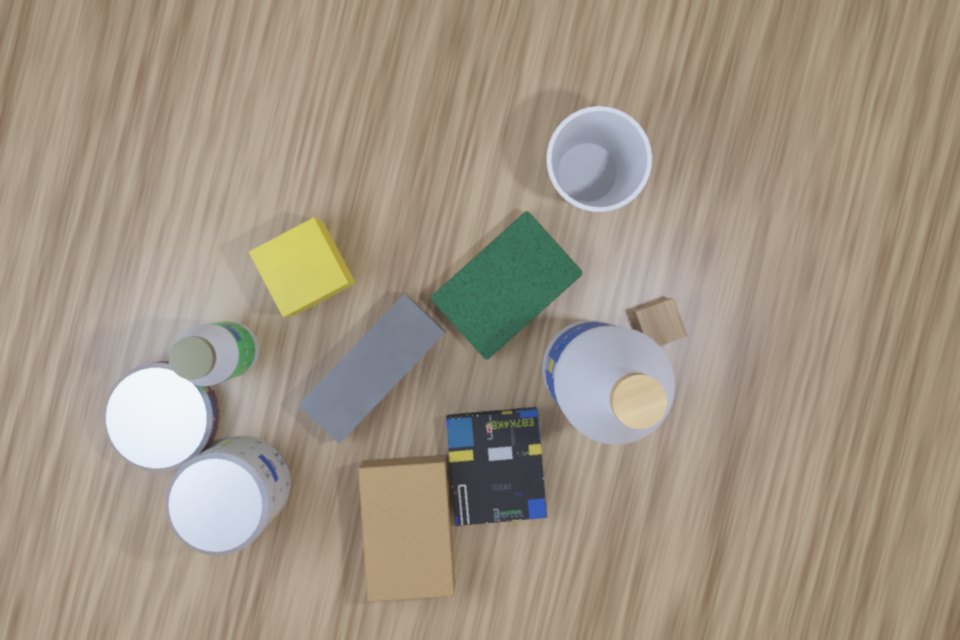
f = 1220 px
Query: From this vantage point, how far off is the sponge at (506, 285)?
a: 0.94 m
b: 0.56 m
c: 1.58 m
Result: a
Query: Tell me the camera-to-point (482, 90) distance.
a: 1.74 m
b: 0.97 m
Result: b
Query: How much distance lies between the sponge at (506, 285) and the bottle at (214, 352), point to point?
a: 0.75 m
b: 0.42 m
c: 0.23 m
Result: c
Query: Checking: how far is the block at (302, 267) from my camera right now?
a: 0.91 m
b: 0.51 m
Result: a
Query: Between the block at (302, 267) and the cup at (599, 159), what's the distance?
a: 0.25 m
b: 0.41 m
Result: a
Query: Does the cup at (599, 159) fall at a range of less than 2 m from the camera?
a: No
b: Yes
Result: b
